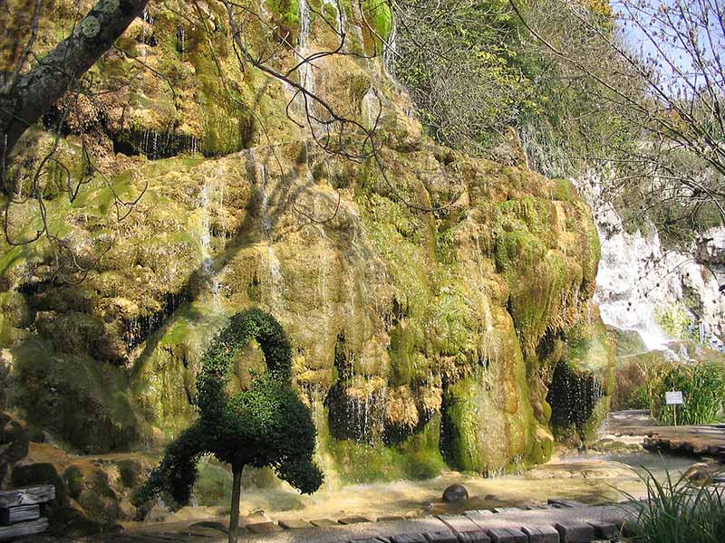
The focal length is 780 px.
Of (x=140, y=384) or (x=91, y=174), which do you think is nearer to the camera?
(x=140, y=384)

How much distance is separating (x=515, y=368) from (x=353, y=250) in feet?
9.94

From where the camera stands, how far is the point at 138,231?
374 inches

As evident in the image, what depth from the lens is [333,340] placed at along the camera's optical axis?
9.62m

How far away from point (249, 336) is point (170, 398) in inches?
143

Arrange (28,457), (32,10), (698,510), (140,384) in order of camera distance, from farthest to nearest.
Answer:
(32,10) > (140,384) > (28,457) > (698,510)

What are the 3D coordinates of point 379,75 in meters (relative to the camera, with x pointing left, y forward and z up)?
(-0.35, 16.44, 4.13)

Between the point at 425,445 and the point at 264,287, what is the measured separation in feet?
9.95

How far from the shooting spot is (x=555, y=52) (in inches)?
211

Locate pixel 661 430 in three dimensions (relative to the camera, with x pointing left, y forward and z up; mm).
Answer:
(-5359, 14008, -2854)

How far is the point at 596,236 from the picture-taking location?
13.8 meters

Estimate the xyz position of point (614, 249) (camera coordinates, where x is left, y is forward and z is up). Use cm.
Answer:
(-813, 2516, 72)

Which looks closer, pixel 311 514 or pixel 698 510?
pixel 698 510

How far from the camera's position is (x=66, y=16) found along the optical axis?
492 inches

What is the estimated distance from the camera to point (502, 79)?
71.4 ft

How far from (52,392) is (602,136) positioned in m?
14.7

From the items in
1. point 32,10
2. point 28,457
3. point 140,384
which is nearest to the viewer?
point 28,457

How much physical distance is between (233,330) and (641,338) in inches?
744

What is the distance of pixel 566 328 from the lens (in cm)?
1303

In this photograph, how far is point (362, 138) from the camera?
11.9 m

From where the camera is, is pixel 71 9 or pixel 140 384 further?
pixel 71 9

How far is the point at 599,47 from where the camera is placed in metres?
8.51

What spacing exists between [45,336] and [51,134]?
11.6ft
